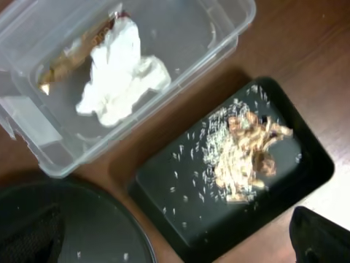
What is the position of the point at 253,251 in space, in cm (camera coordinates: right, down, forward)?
(13.2, 20.1, 39.5)

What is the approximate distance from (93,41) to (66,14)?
0.056 m

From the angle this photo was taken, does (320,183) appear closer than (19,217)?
Yes

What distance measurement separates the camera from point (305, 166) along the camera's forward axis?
0.377 metres

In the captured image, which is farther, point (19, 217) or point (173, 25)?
point (19, 217)

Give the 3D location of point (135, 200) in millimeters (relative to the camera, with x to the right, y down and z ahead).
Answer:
(-66, 113, 392)

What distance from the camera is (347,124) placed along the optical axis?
0.373 m

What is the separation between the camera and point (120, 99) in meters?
0.343

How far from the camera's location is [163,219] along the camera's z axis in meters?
0.395

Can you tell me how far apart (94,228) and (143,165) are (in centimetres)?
13.8

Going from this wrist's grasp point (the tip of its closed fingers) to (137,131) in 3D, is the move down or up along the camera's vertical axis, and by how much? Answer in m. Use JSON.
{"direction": "up", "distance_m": 0.035}

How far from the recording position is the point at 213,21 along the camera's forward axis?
0.362 metres

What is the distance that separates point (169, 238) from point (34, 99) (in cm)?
31.0

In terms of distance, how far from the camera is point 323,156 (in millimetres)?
358

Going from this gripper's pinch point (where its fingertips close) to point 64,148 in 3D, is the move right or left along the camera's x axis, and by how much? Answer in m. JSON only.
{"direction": "left", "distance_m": 0.157}

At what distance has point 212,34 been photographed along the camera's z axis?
0.365 meters

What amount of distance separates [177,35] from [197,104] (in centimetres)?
11.1

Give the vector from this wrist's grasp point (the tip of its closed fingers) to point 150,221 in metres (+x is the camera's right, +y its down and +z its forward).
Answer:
(-0.042, 0.117, 0.303)

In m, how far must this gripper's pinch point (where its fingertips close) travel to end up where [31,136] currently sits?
0.266

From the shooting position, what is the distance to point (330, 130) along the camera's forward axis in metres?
0.374

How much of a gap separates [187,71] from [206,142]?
116mm

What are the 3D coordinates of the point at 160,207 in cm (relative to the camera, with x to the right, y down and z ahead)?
(-2.4, 12.5, 39.3)

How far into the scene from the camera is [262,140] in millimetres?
371

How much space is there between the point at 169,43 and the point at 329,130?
0.950ft
